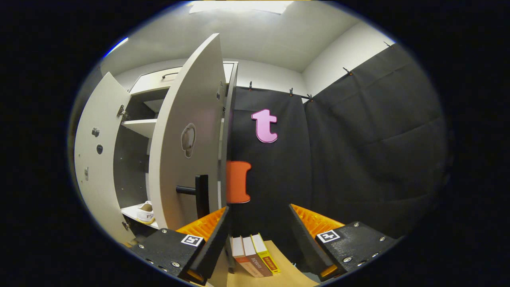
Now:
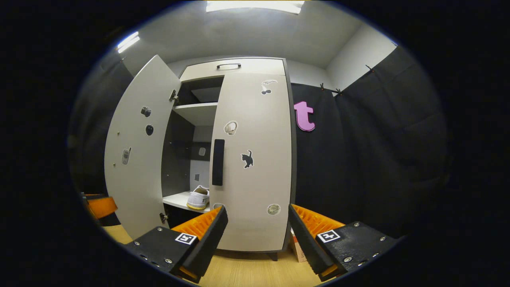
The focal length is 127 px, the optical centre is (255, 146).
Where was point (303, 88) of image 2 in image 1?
[268, 94]
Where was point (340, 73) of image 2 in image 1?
[316, 77]
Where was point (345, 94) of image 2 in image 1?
[316, 100]
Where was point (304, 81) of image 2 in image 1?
[272, 86]
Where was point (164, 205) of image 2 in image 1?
[123, 216]
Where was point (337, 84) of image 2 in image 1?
[310, 89]
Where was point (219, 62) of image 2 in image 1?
[167, 71]
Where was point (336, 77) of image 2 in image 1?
[310, 81]
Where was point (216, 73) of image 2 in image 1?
[162, 84]
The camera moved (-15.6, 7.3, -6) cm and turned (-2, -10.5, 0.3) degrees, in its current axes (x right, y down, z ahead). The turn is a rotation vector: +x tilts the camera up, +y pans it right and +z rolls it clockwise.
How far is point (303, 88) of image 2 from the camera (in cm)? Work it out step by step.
Same point in image 1: (268, 94)
Lens distortion: too large to triangulate
Depth ≈ 102.7 cm
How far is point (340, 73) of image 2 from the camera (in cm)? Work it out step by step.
Same point in image 1: (316, 77)
Lens distortion: too large to triangulate
Depth ≈ 130.7 cm
